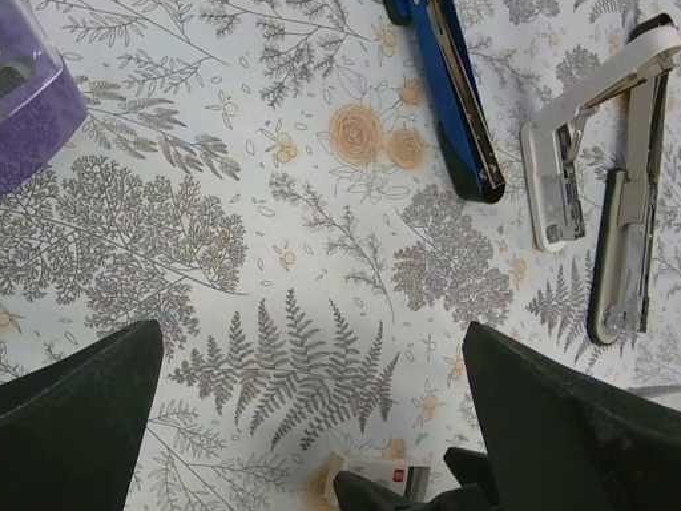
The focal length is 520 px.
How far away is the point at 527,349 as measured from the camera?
12.2cm

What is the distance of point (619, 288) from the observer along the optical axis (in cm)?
46.2

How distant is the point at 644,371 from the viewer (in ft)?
1.69

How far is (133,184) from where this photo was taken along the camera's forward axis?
0.28m

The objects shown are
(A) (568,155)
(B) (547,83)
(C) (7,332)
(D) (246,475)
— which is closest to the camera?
(C) (7,332)

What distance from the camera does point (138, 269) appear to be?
280 mm

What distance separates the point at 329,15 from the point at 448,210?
15.6cm

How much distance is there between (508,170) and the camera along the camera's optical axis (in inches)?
16.31

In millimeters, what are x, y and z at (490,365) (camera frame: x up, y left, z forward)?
(-28, -37, 131)

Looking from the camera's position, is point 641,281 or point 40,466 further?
point 641,281

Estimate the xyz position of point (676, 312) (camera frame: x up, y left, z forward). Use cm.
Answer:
(-5.8, -34.0, 53.7)

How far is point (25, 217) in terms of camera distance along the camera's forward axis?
0.829ft

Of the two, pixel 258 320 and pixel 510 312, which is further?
pixel 510 312

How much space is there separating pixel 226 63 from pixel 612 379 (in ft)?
1.43

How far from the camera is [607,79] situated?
0.35m

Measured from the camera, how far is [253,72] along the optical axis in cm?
30.9

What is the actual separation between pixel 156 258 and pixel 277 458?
146mm

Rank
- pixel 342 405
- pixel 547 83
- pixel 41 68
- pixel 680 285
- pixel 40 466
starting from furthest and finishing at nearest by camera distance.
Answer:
pixel 680 285 > pixel 547 83 > pixel 342 405 > pixel 41 68 > pixel 40 466

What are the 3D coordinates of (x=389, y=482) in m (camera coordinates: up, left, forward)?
(-0.153, -0.033, 0.347)

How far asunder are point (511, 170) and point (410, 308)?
0.461 ft

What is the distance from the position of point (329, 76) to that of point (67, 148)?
0.16m

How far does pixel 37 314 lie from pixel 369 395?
21.1 centimetres

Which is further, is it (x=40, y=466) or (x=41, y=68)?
(x=41, y=68)
